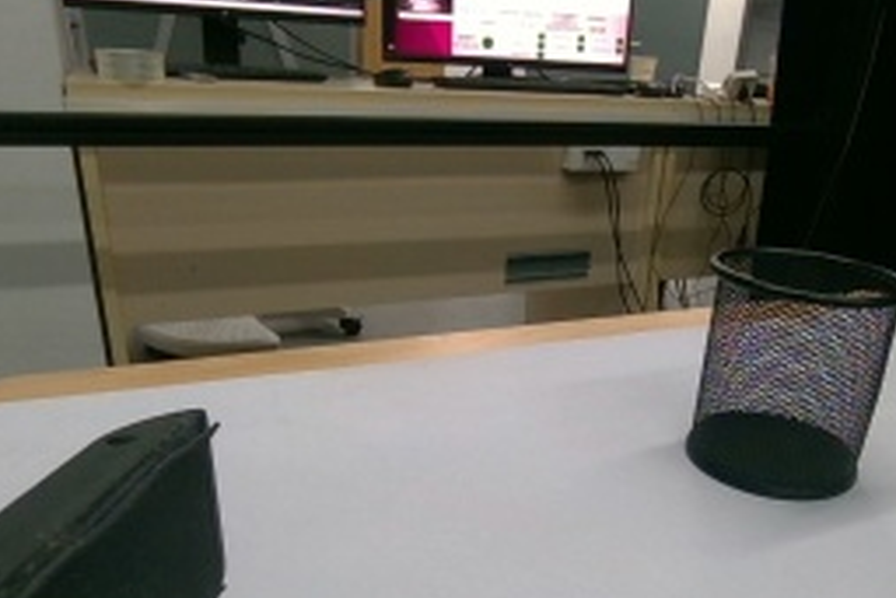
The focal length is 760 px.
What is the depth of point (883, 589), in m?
0.292
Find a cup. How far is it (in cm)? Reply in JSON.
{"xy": [806, 312], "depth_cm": 31.5}
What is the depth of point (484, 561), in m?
0.297
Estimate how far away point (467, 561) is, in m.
0.296
